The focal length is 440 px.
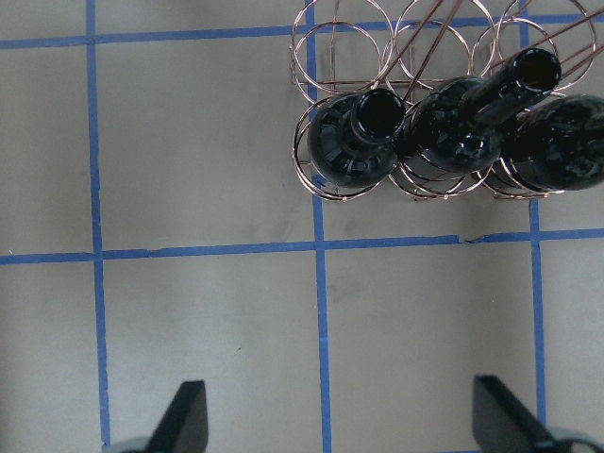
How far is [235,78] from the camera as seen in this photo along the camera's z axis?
47.9 cm

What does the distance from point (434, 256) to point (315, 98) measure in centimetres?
21.7

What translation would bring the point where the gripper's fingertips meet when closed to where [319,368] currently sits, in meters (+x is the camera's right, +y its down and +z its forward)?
(0.002, 0.099, 0.321)

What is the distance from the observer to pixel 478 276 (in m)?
0.479

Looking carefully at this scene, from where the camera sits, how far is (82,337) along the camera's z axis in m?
0.481

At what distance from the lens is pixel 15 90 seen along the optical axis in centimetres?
48.0

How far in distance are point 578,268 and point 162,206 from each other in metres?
0.462

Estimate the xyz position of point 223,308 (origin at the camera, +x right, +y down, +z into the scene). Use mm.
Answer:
(-93, 93, 481)

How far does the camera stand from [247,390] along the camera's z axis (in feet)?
1.578

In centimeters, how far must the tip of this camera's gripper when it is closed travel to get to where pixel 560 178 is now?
25.8

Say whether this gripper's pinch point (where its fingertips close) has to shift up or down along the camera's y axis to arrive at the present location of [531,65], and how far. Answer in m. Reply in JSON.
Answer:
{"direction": "up", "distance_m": 0.142}

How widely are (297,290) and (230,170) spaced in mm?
151

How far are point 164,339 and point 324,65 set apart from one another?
0.349 meters

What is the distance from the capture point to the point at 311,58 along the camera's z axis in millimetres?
479

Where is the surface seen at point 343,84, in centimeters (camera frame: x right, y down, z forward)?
(3.9, -15.3, 47.9)

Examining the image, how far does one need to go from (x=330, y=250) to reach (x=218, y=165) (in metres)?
0.155

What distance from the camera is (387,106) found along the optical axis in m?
0.225

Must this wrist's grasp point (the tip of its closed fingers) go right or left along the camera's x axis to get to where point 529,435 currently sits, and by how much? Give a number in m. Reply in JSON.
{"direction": "right", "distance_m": 0.045}

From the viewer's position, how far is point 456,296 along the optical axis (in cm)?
47.9

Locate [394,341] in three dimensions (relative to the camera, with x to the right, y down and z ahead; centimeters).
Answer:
(9.6, 12.9, 48.0)

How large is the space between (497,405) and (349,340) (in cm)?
36.1

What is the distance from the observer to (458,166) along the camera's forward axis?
1.058ft
